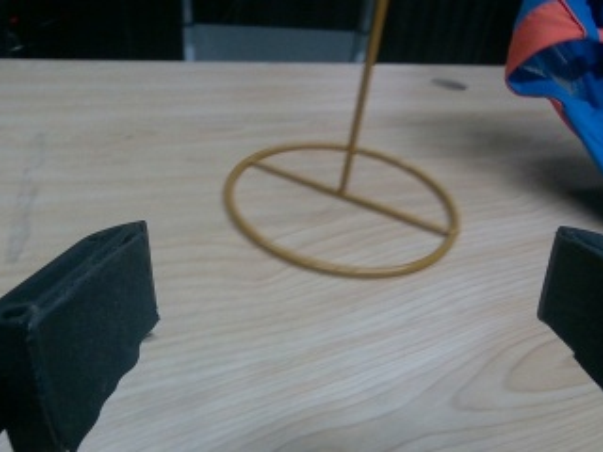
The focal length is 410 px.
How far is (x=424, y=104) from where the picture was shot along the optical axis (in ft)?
1.55

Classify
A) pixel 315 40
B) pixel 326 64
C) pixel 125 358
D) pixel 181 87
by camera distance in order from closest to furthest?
pixel 125 358 → pixel 181 87 → pixel 326 64 → pixel 315 40

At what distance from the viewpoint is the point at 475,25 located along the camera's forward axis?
2437 millimetres

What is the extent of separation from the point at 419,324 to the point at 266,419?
0.09 m

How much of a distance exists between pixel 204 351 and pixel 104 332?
0.11m

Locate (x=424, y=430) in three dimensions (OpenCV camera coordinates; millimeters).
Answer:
(48, 80, 158)

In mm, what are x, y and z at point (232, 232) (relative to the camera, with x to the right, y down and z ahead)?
(-40, 4, 243)

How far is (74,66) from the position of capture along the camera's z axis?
0.45 meters

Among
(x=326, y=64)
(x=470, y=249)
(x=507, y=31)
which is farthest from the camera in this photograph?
(x=507, y=31)

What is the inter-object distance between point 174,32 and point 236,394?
1.70 metres

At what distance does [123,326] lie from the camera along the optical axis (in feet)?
0.26

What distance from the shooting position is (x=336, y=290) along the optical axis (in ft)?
0.70

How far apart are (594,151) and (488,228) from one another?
10.5cm

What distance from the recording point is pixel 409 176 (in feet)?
1.07

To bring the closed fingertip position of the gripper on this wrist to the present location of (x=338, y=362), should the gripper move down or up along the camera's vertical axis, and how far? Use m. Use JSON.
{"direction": "down", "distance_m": 0.052}

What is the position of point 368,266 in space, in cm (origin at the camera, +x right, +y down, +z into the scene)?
(3.8, 2.3, 23.1)

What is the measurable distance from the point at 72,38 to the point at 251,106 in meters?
1.55

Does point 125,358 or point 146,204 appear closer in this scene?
point 125,358

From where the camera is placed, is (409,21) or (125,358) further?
(409,21)

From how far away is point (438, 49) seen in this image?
247.8 cm

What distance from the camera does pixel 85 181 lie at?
0.27m

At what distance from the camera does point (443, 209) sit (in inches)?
11.36

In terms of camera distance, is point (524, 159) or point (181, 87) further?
point (181, 87)

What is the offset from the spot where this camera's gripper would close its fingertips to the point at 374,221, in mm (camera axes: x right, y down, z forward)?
(36, -11, 155)

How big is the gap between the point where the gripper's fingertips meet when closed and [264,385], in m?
0.08

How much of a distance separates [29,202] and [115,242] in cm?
20.9

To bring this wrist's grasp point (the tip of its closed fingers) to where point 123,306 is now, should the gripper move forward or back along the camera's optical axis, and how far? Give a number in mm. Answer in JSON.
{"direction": "back", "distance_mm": 35}
